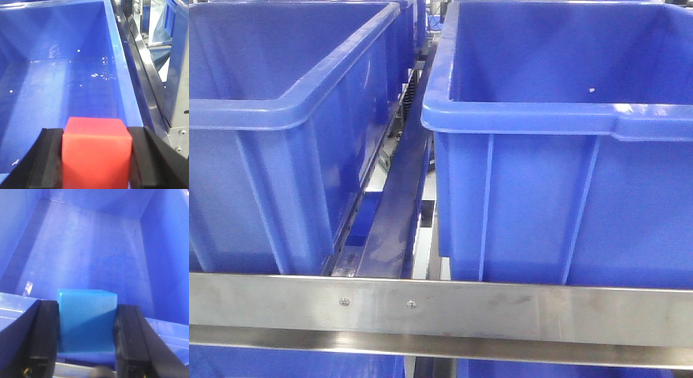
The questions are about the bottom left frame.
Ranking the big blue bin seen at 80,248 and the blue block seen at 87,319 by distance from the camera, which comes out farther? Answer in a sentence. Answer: Of the two, the big blue bin seen at 80,248 and the blue block seen at 87,319, the farther is the big blue bin.
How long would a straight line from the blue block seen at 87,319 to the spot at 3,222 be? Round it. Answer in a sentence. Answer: In the real scene, the blue block seen at 87,319 and the spot at 3,222 are separated by 30 cm, point to point.
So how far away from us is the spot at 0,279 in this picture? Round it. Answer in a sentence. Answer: The camera is separated from the spot at 0,279 by 36 cm.
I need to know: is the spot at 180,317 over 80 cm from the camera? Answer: Nope.
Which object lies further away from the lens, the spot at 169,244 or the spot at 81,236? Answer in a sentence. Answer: Ranking the spot at 169,244 and the spot at 81,236 by depth, the farther comes out as the spot at 81,236.
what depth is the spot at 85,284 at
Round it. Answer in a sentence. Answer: Seen from the camera, the spot at 85,284 lies at a depth of 41 cm.
